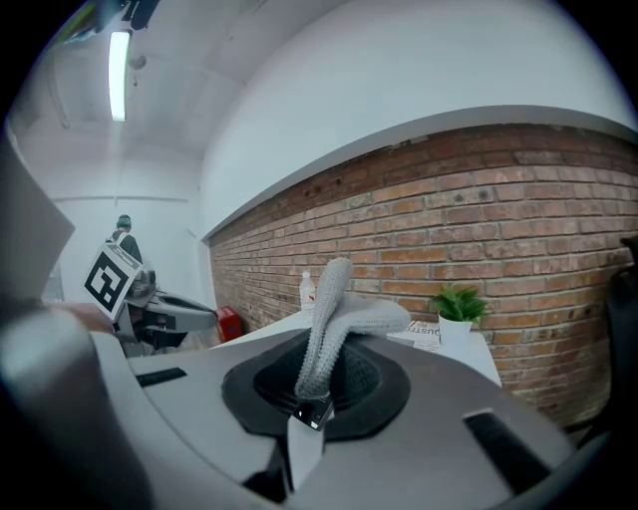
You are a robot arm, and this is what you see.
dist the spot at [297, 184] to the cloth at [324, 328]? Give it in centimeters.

86.3 centimeters

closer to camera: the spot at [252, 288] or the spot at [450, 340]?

the spot at [450, 340]

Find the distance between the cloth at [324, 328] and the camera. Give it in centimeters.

8.4 centimeters

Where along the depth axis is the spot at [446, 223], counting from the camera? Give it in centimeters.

40.4 centimeters

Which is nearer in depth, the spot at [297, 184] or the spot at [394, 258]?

the spot at [394, 258]

